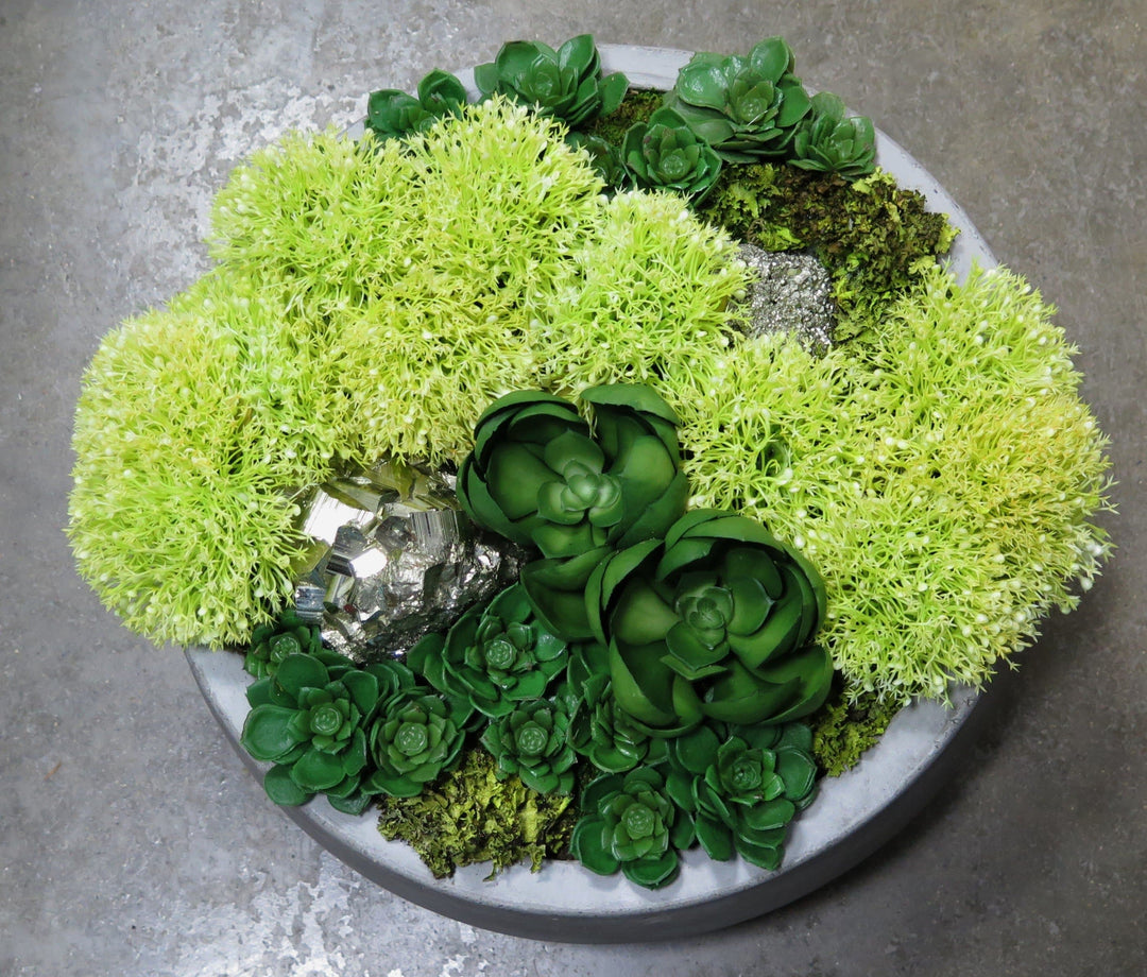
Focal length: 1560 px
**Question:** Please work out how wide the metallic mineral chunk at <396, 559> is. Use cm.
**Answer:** 11.2

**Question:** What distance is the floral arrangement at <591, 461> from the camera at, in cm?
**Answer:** 74.0

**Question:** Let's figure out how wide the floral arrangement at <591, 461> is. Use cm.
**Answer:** 50.6

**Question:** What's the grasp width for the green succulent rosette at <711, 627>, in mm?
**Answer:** 116

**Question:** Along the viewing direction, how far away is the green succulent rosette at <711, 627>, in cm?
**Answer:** 72.0

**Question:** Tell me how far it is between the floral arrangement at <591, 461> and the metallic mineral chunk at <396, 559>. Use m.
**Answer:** 0.110

